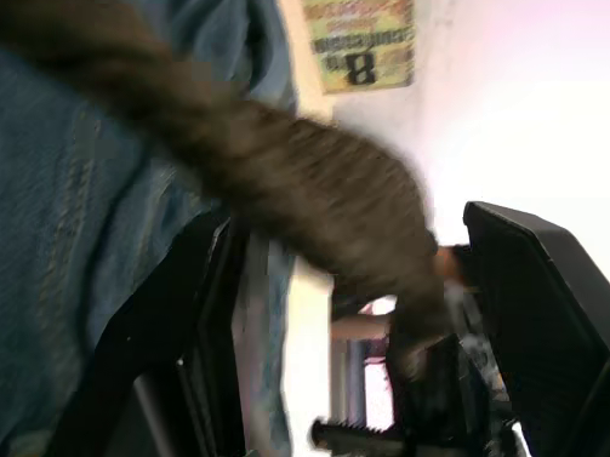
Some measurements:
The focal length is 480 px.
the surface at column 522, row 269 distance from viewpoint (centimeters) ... 7.1
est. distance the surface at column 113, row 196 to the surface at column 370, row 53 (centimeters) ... 68.0
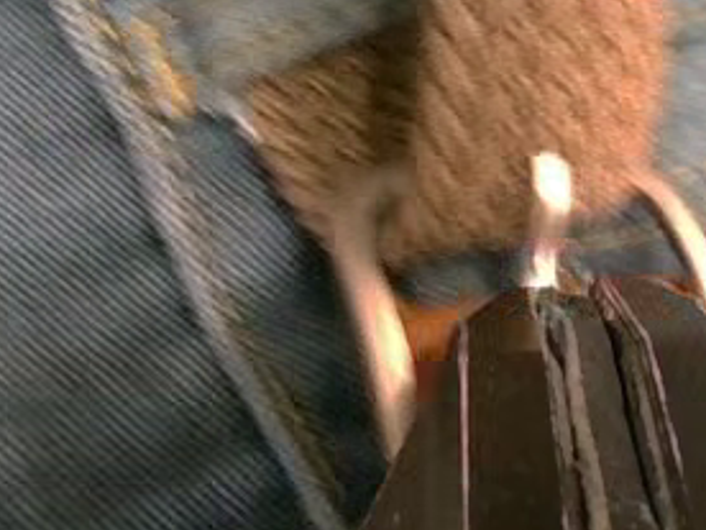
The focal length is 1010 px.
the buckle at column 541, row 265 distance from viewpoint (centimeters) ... 10.2
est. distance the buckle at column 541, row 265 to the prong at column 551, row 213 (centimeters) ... 0.6
